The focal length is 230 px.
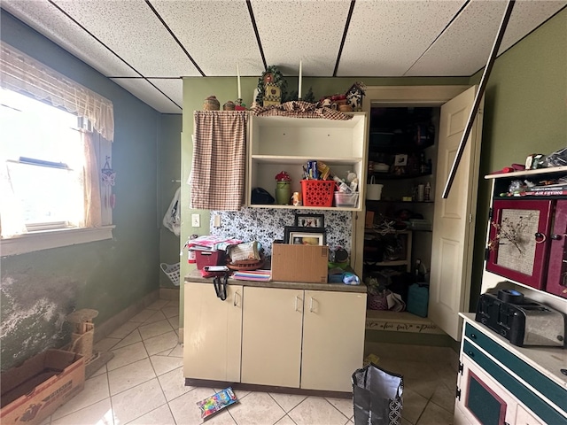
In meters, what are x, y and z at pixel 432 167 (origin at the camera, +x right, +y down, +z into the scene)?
(1.48, -0.44, 2.29)

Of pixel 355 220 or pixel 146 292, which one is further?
pixel 146 292

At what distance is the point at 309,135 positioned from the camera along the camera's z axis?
1982 millimetres

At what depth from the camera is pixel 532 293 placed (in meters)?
1.23

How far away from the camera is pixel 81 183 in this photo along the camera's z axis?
1.93m

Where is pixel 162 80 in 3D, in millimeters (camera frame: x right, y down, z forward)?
(-1101, -1205, 2111)

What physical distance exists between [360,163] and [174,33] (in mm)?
1527

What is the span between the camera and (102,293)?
7.17 feet

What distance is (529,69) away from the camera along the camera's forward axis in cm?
142

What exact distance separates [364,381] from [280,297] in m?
0.76

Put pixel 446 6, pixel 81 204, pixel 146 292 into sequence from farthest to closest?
pixel 146 292
pixel 81 204
pixel 446 6

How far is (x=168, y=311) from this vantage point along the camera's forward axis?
277 cm

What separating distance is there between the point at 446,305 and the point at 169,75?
119 inches

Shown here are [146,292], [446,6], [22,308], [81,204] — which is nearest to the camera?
[446,6]

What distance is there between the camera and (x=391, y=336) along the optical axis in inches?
82.3

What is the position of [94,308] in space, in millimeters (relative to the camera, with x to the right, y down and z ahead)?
(-1704, 866, 2090)

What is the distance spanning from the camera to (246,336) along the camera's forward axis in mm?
1617

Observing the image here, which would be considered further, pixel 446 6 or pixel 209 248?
pixel 209 248

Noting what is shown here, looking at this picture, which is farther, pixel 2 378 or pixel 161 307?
pixel 161 307

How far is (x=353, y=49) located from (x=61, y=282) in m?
2.77

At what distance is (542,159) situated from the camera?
1.07m

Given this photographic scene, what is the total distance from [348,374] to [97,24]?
2.76 metres

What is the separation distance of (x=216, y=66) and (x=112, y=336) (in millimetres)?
2653
